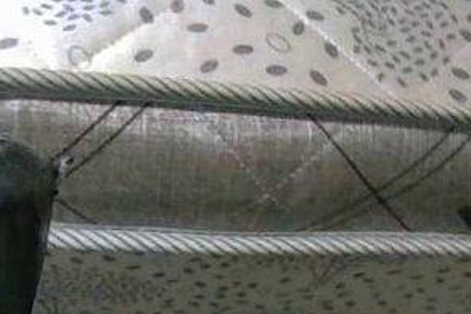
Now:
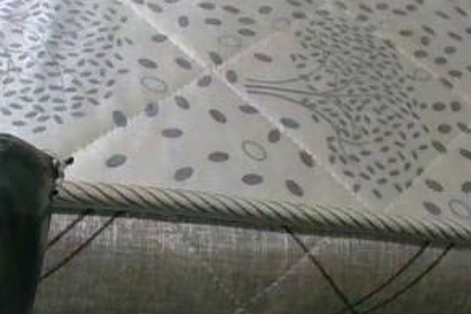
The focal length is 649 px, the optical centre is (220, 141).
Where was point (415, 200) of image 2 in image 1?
[441, 88]
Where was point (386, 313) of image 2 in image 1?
[411, 198]
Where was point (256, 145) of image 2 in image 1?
[280, 38]
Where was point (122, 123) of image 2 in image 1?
[149, 19]
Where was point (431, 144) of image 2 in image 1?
[459, 33]
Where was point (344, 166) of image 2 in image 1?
[369, 56]
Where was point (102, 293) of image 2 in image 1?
[135, 181]
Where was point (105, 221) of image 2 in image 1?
[135, 111]
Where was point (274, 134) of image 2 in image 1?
[298, 26]
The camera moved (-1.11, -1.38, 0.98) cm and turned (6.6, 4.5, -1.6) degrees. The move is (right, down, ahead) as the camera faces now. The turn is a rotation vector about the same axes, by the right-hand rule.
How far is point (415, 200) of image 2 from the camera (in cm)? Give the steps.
Same point in image 1: (441, 88)
Lens distortion: small
Corrected for the turn = (441, 88) rotated by (-6.6, -4.5, 1.6) degrees = (385, 169)
Shift in y = 169 − 200 = -31 px
Pixels from centre = 169 − 141 = 28 px
Depth = (focal length × move down − pixels from centre × move ahead) / shift = (649 × (-1.38) − 28 × 0.98) / (-31) = (-895.62 − 27.44) / (-31) = -923.06 / (-31) = 29.8 cm
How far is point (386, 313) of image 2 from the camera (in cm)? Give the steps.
Same point in image 1: (411, 198)
Lens distortion: small
Corrected for the turn = (411, 198) rotated by (-6.6, -4.5, 1.6) degrees = (357, 277)
Shift in y = 277 − 313 = -36 px
Pixels from centre = 277 − 141 = 136 px
Depth = (focal length × move down − pixels from centre × move ahead) / shift = (649 × (-1.38) − 136 × 0.98) / (-36) = (-895.62 − 133.28) / (-36) = -1028.9 / (-36) = 28.6 cm
